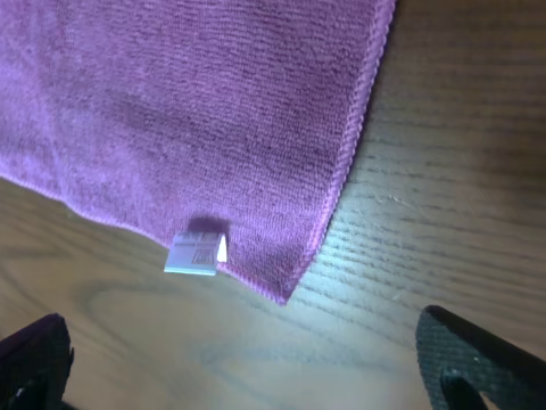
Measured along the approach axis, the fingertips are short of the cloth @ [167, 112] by 79 mm.
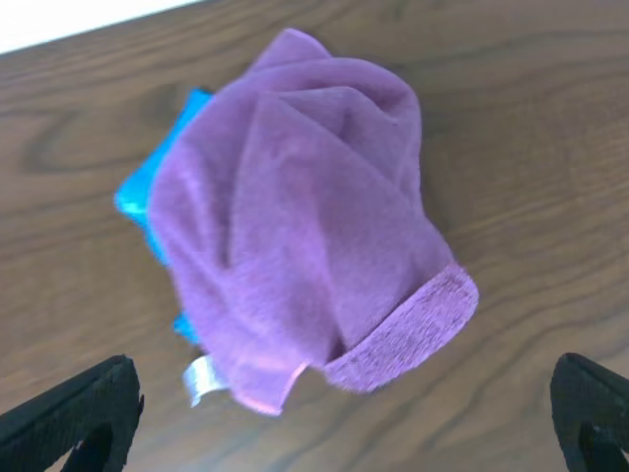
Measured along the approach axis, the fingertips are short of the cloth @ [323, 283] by 121 mm.
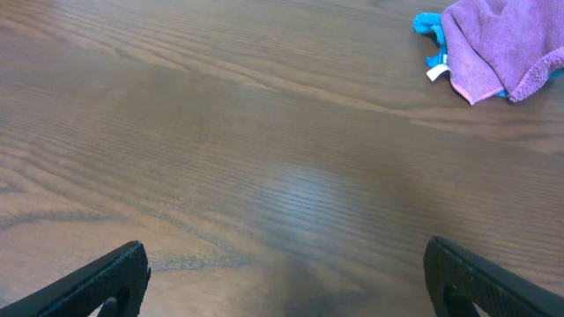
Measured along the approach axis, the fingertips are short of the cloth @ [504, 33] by 272 mm.
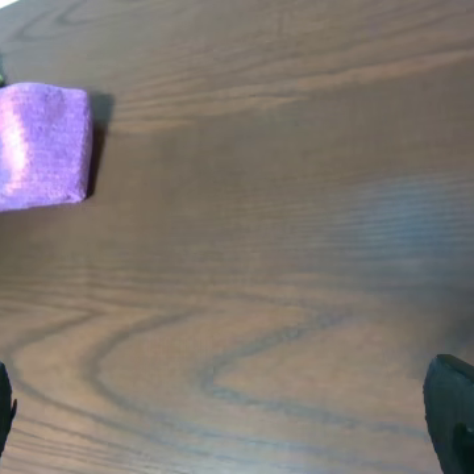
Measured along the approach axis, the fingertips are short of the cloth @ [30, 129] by 335 mm.
